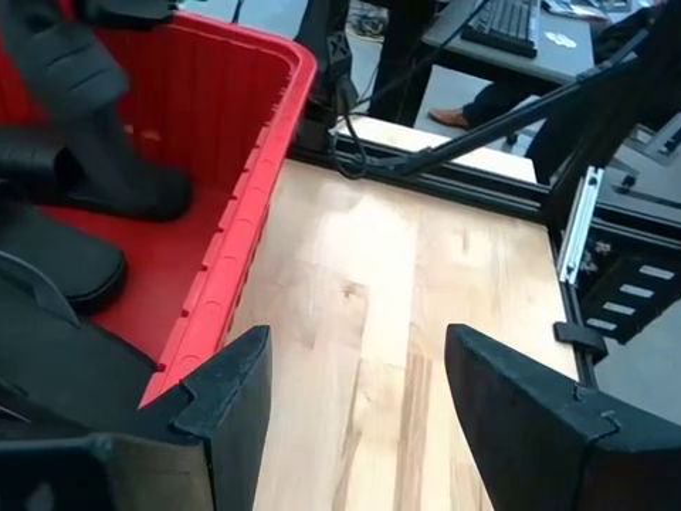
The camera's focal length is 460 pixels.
**How far does the bin at (219, 75) sit to either side of the jaws? Measure in cm. Number only. Use signs: + is right.**
-11.3

**In the gripper's own coordinates, how far up or down is the bin at (219, 75) from its approach axis? Measure in cm. Number only. Count down as positive.**
-7.3

**Please tell me the depth of the bin at (219, 75) as seen from the camera. Measure in cm. Number only.**
46.9

